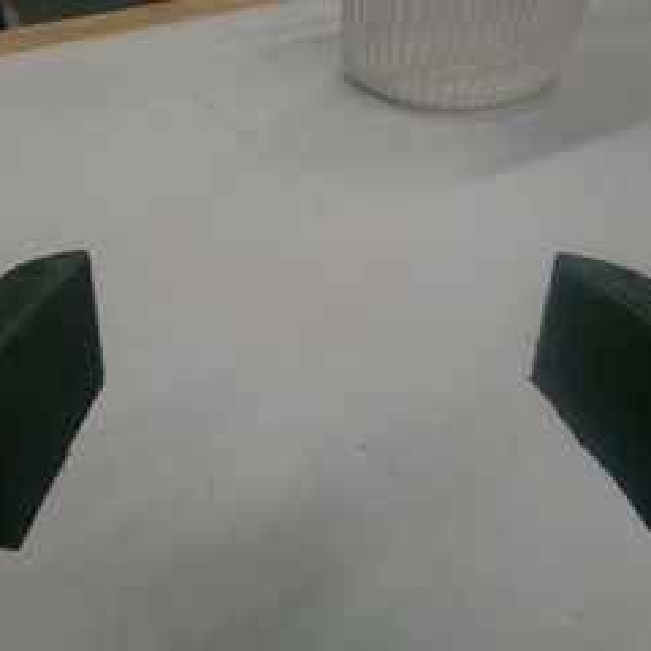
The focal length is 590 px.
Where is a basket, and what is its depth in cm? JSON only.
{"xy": [462, 47], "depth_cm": 27.4}
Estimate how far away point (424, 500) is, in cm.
14.7
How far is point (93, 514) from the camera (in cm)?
14.2
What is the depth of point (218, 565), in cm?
13.4
